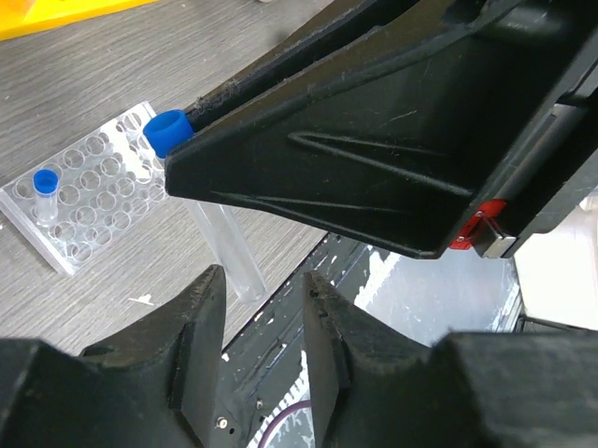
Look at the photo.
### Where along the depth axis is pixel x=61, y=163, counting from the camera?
30.1cm

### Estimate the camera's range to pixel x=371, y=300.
59.4cm

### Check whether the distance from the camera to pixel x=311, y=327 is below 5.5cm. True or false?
false

